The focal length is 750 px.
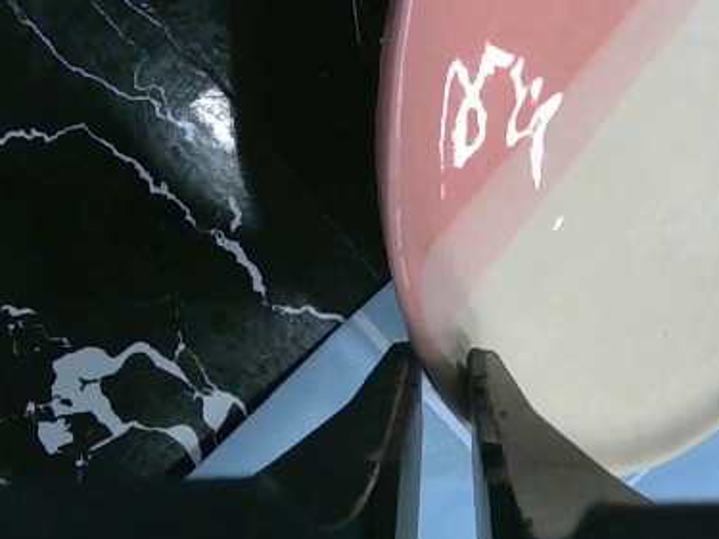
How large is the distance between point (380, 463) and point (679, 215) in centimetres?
12.0

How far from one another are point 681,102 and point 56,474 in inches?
6.37

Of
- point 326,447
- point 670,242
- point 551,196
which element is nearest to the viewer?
point 326,447

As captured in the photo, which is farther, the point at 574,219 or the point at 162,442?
the point at 162,442

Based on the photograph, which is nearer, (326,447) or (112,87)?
(326,447)

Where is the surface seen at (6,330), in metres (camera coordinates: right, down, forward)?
(-0.071, 0.012, 0.161)

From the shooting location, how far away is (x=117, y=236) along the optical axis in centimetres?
16.3

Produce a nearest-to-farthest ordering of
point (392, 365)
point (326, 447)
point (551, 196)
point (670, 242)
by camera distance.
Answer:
point (326, 447) < point (392, 365) < point (551, 196) < point (670, 242)

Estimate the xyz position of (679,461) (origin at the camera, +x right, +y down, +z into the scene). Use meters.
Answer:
(0.108, 0.065, 0.240)

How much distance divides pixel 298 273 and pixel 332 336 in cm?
1.8

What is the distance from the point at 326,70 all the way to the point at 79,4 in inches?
1.98

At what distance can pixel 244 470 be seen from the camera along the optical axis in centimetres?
18.3

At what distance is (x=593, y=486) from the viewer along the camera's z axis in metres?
0.076

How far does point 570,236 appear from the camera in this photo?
0.519ft

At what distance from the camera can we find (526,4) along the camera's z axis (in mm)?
138

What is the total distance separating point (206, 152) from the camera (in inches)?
6.49

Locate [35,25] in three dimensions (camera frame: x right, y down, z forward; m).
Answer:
(-0.060, -0.046, 0.149)

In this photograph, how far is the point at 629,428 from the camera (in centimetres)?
18.8

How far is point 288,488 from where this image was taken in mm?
78

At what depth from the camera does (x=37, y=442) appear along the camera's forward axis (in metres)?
0.168

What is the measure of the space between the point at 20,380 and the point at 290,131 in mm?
77

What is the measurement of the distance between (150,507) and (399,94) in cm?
10.2

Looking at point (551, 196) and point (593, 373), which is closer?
point (551, 196)
